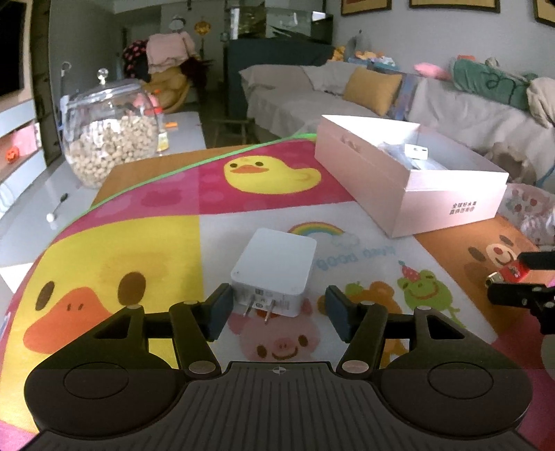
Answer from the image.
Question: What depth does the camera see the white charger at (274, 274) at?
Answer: 152 millimeters

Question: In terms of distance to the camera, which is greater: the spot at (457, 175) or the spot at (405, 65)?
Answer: The spot at (405, 65)

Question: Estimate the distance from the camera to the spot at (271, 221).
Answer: 234 millimeters

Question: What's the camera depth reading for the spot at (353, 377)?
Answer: 56 millimeters

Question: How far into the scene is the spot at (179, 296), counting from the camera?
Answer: 157 millimeters

